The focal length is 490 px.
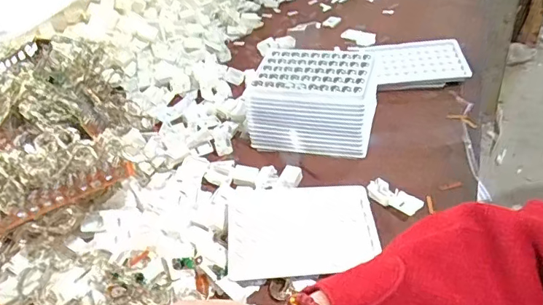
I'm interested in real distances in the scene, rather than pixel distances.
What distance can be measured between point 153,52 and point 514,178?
1261 millimetres

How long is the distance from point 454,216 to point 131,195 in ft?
0.938

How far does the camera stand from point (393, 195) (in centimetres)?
46.1

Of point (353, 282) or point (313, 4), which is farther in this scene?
point (313, 4)

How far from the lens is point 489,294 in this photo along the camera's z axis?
288 millimetres

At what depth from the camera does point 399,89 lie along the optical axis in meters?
0.603

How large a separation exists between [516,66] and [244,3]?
164.1 cm

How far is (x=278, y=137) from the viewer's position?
0.532m

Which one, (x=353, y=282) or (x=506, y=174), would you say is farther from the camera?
(x=506, y=174)

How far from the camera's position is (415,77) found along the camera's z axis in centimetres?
61.3

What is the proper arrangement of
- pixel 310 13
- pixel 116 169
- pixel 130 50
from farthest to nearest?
1. pixel 310 13
2. pixel 130 50
3. pixel 116 169

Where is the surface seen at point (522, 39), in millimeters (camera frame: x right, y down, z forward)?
(1104, -498, 2089)

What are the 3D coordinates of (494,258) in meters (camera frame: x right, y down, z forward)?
(0.142, 0.067, 0.300)

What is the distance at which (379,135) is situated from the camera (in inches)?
20.78

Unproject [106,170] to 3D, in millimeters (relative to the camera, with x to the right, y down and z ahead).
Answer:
(-134, 15, 408)

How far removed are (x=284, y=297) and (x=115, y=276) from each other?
0.444ft

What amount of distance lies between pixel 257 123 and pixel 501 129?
56.60 inches

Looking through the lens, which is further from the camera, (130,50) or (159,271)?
(130,50)

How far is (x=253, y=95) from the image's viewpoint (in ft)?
1.691

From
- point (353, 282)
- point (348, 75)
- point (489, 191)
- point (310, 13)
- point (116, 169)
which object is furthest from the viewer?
point (489, 191)

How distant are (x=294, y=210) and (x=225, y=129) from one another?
171mm

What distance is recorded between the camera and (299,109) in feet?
1.647

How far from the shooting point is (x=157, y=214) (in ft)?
1.522
